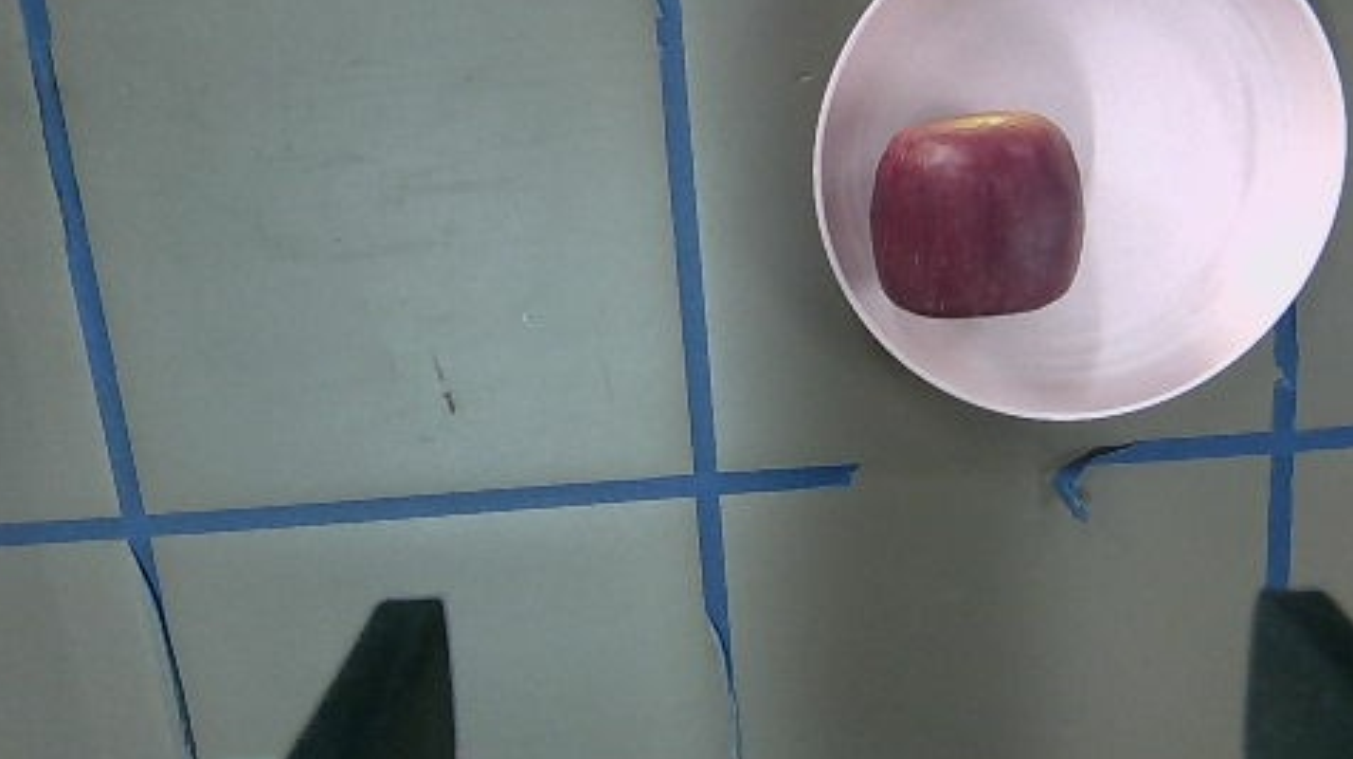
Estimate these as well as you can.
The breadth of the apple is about 2.9 inches.
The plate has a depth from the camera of 20.0 inches.
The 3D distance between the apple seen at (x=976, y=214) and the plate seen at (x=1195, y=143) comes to 4.7 inches.
